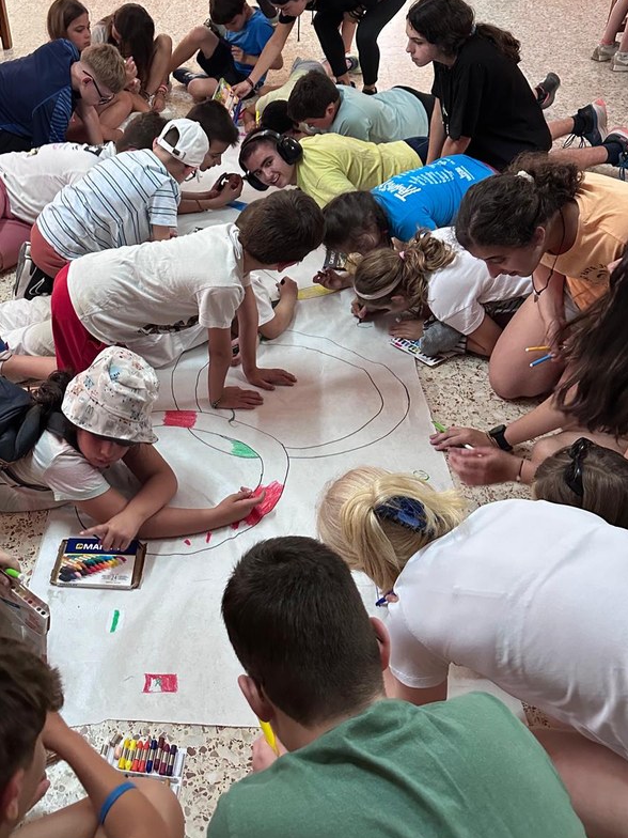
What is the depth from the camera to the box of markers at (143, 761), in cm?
131.8
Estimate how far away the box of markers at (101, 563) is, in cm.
165.4
